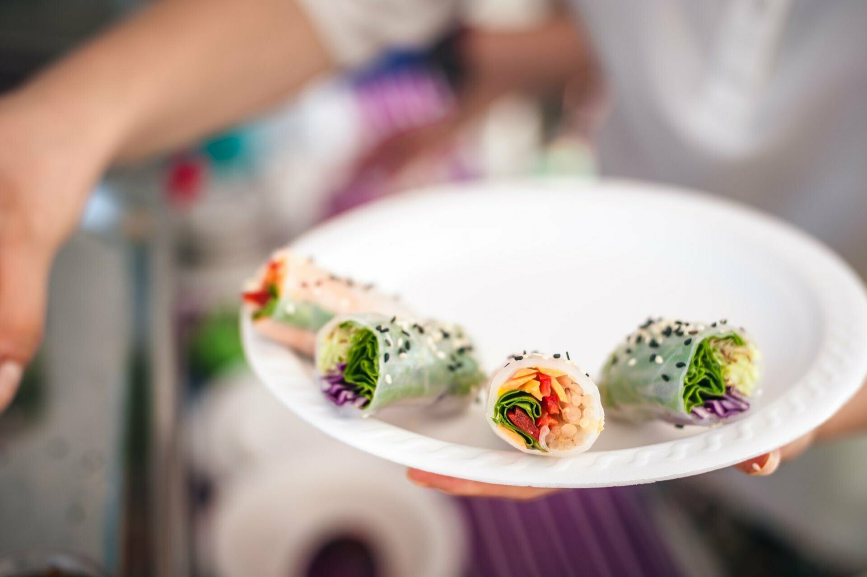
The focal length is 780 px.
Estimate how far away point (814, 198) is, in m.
0.431
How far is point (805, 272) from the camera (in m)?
0.315
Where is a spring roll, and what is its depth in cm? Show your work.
Pixel: (306, 299)
Edges: (242, 296), (408, 311)
Apparent size = sqrt((408 - 242)^2 + (311 - 296)^2) = 167 px
Real size: about 6.4 cm
Depth = focal length * real size / apparent size = 780 * 6.4 / 167 = 29.9 cm
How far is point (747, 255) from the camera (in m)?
0.340
